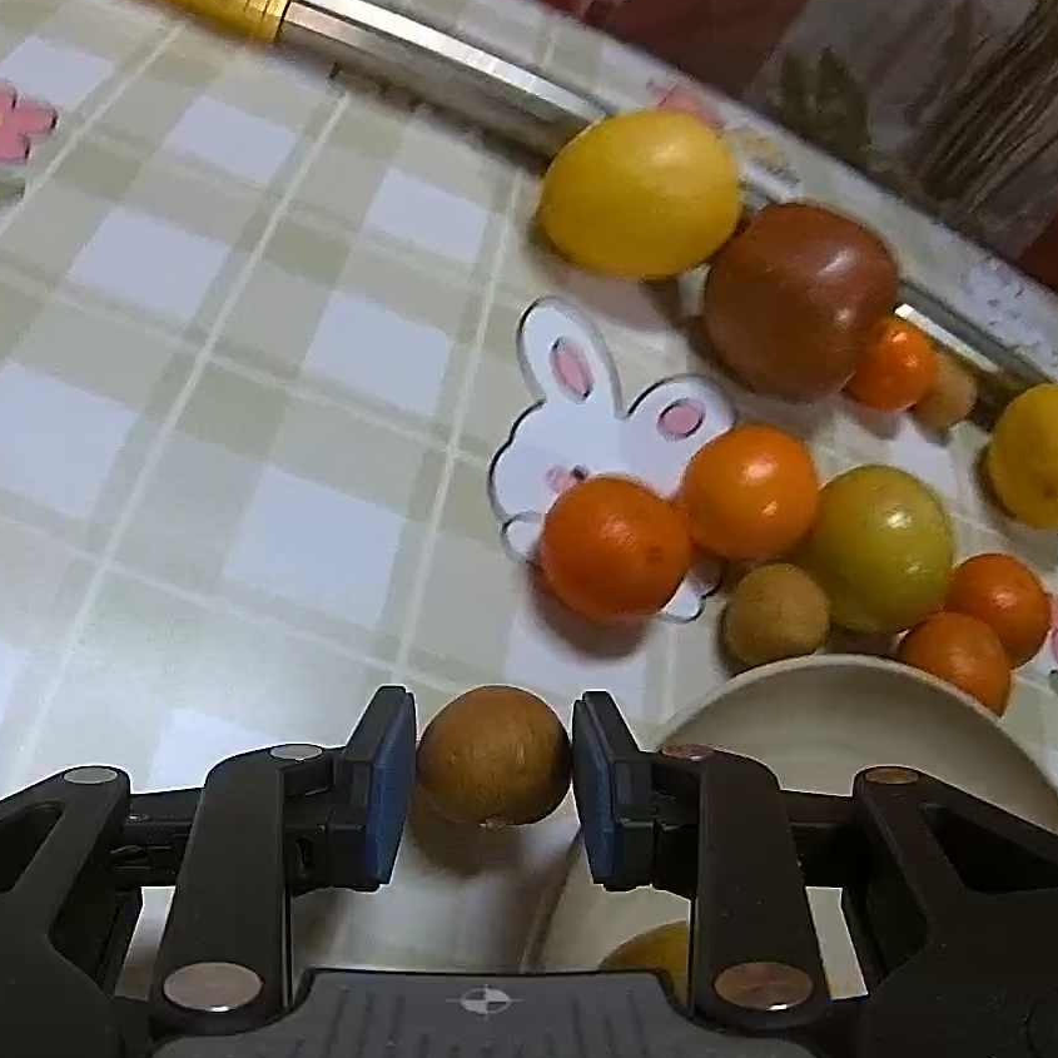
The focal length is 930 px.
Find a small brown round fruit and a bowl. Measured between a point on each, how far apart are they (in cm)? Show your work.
Small brown round fruit: at (495, 758), depth ≈ 13.6 cm
Bowl: at (832, 705), depth ≈ 20.8 cm
Difference in the image plane ≈ 8.3 cm
Depth difference = 20.8 - 13.6 = 7.2 cm
Total distance = sqrt(difference in the image plane^2 + depth difference^2) = sqrt(8.3^2 + 7.2^2) = 11.0 cm
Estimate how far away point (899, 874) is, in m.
0.073
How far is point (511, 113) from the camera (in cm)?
29.9
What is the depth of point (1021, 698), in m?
0.270
